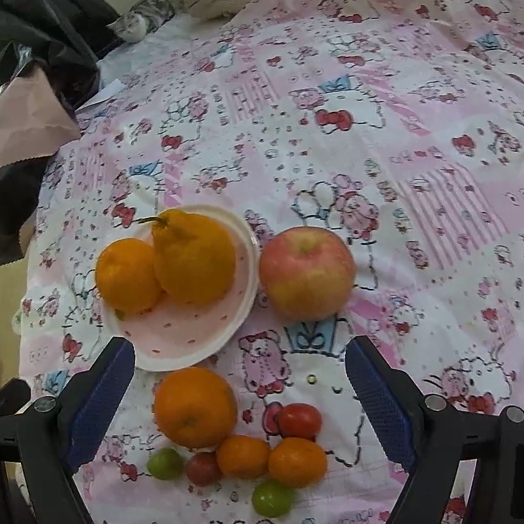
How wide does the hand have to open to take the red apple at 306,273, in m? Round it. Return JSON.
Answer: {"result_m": 0.08}
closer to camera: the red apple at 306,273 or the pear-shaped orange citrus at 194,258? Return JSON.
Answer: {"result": "red apple"}
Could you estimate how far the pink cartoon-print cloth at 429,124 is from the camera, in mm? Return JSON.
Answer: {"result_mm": 295}
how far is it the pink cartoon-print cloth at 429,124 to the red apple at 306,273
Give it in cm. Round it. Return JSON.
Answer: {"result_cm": 25}
